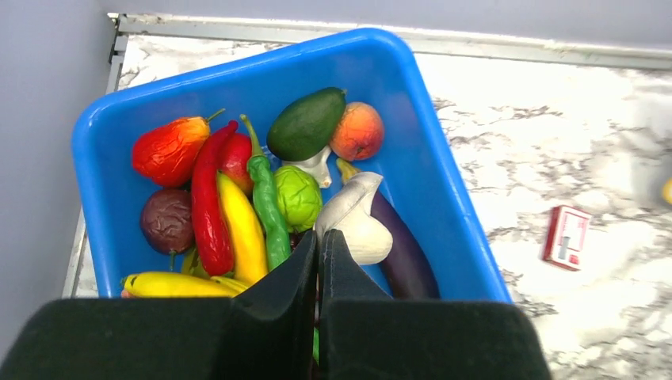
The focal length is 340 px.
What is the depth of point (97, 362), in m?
0.030
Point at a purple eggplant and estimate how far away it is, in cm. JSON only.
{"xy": [408, 253], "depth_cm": 35.2}
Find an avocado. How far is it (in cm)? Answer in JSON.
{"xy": [305, 123], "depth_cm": 33.9}
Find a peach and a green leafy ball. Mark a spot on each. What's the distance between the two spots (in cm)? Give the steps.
Peach: pixel (357, 131), depth ~ 36.5 cm
Green leafy ball: pixel (297, 196), depth ~ 34.4 cm
Difference in the image plane ~ 9.3 cm
Depth difference = 36.5 - 34.4 = 2.1 cm
Straight-line distance = sqrt(difference in the image plane**2 + depth difference**2) = sqrt(9.3**2 + 2.1**2) = 9.5 cm
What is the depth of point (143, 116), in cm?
30.9
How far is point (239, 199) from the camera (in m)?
0.321
